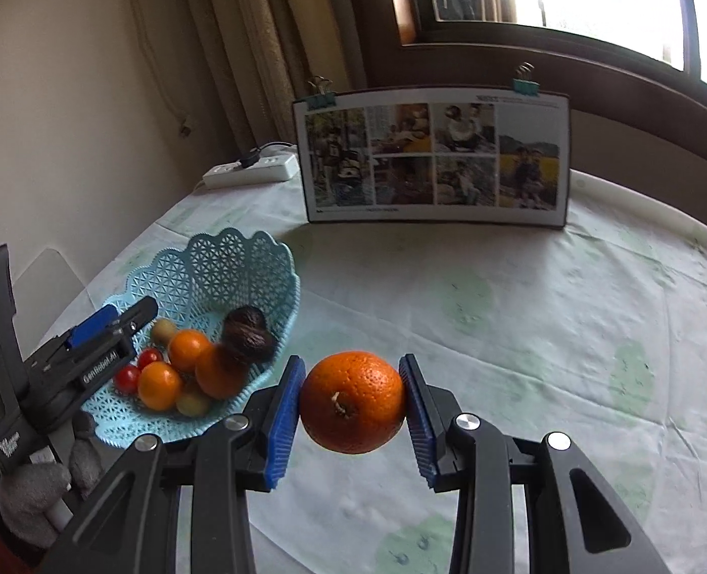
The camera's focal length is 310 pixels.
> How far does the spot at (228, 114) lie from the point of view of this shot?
71.5 cm
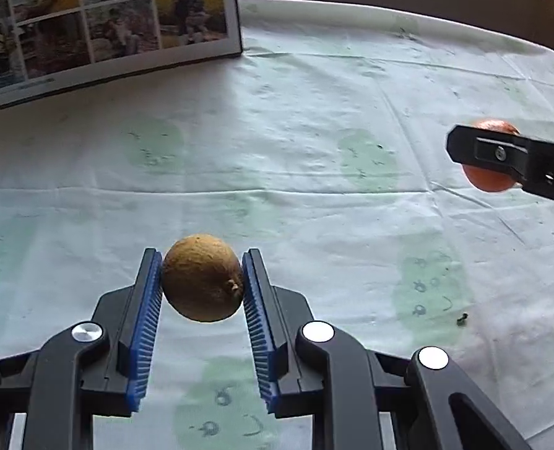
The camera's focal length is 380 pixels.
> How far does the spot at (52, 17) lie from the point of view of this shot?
24.9 cm
